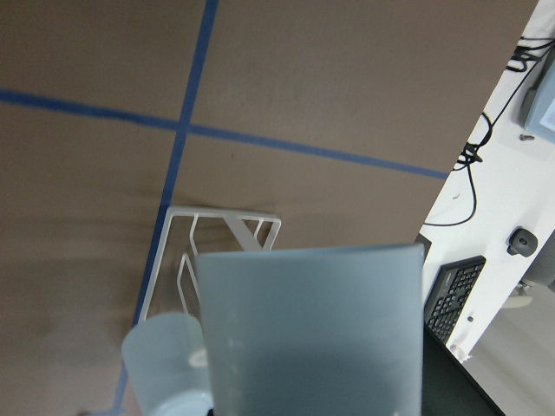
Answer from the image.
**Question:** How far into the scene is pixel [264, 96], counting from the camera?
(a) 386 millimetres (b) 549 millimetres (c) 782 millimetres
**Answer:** a

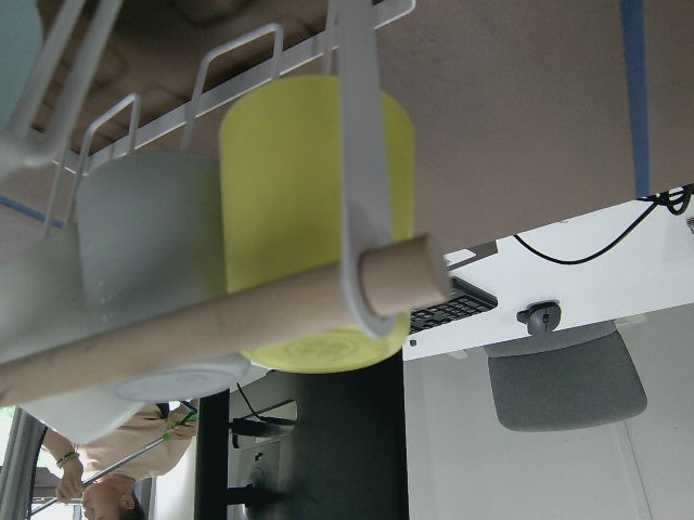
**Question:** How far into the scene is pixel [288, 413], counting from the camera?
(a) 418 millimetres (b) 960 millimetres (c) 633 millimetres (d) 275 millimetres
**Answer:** c

